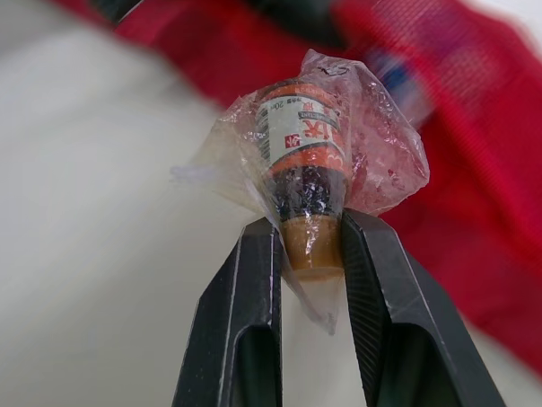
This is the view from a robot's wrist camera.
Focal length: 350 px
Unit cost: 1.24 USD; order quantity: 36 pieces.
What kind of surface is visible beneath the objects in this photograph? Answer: The surface is smooth, plain and pale, appearing off-white or light grey.
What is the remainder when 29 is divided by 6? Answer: The remainder is 5.
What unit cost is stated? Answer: 1.24 USD
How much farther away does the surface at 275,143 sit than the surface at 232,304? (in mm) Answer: 39
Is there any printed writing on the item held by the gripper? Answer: Yes, there is printed writing on the label of the held item.
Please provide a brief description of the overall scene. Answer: A dark two-jawed gripper holds a small bottle-shaped item with a printed label, enclosed in a clear plastic wrapper. Behind it, out of focus, red mesh-like material lies on a pale surface with a few indistinct objects.
